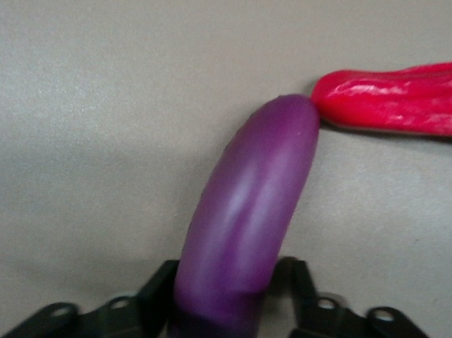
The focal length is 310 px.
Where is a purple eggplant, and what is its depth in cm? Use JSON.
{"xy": [251, 193], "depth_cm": 11.3}
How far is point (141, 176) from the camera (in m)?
0.15
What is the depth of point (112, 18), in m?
0.15
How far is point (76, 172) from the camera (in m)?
0.15
